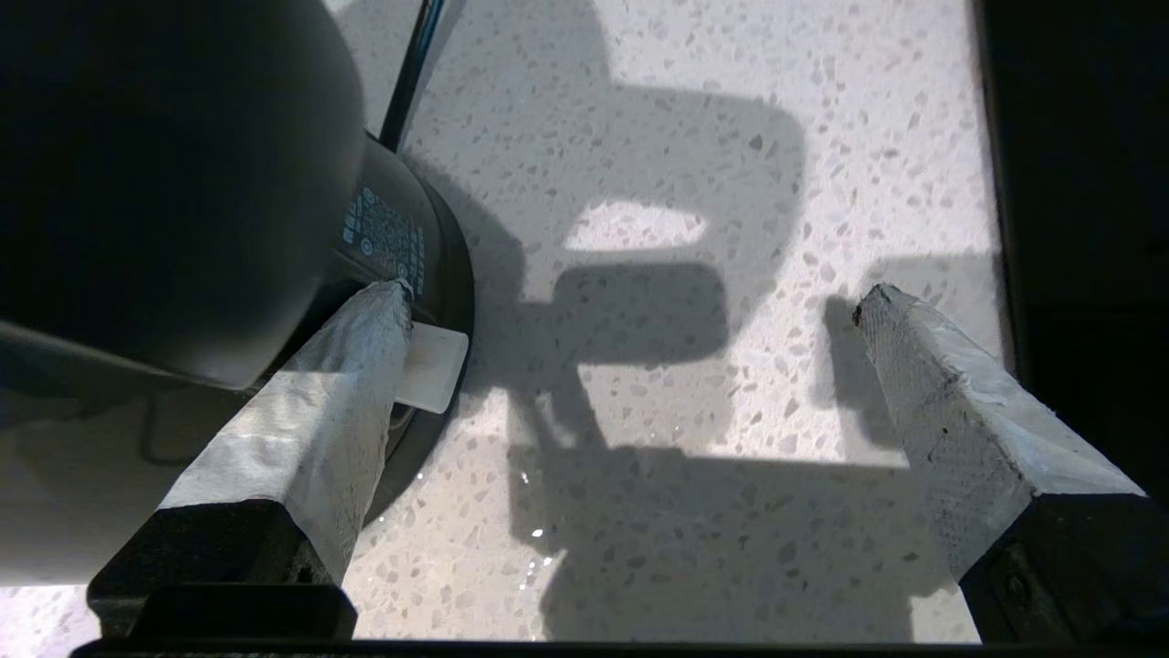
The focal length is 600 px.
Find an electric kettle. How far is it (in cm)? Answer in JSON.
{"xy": [164, 164], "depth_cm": 6.3}
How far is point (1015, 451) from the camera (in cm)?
7.9
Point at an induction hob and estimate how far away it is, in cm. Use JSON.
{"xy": [1088, 183], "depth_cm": 13.4}
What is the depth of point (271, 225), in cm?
7.6
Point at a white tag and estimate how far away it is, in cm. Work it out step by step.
Pixel: (436, 365)
Edge pixels: (422, 408), (441, 328)
Size in the image = √((441 - 422)² + (408 - 328)²) = 82 px
Physical size ≈ 1.7 cm
Distance from the camera = focal length × physical size / size in the image = 600 × 1.7 / 82 = 12.4 cm
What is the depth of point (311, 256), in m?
0.09
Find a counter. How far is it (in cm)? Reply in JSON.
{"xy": [639, 548], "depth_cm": 14.3}
